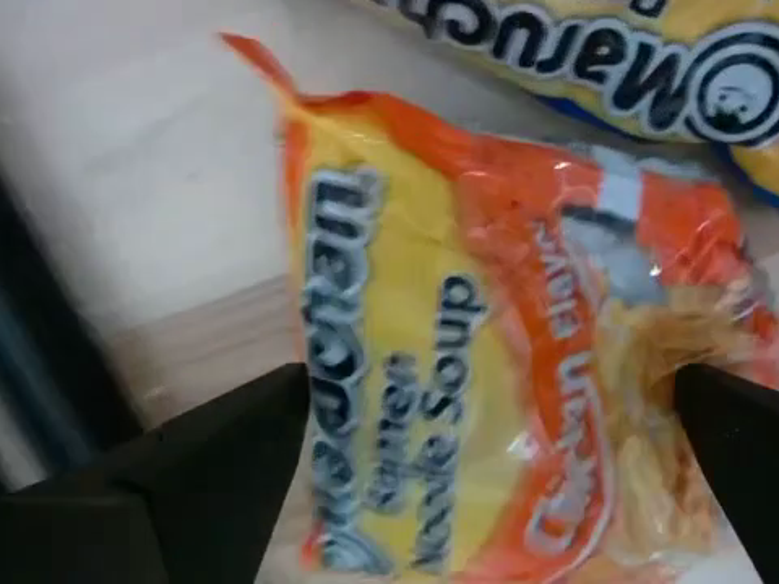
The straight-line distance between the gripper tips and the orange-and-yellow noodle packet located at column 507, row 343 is 0.016 meters.
